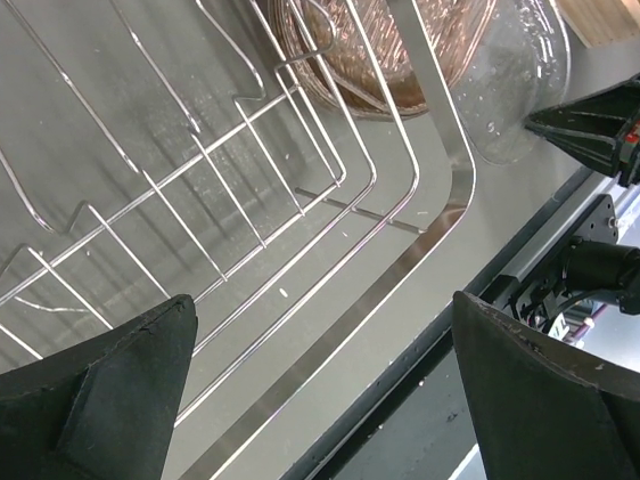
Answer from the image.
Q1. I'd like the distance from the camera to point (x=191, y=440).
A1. around 27.8 cm

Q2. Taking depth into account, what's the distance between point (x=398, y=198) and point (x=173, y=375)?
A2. around 24.9 cm

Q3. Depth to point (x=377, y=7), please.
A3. around 26.3 cm

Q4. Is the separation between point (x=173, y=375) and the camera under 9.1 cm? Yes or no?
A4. no

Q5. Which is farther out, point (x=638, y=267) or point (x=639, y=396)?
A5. point (x=638, y=267)

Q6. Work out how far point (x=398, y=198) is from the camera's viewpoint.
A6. around 34.3 cm

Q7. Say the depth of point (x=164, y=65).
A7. around 23.7 cm

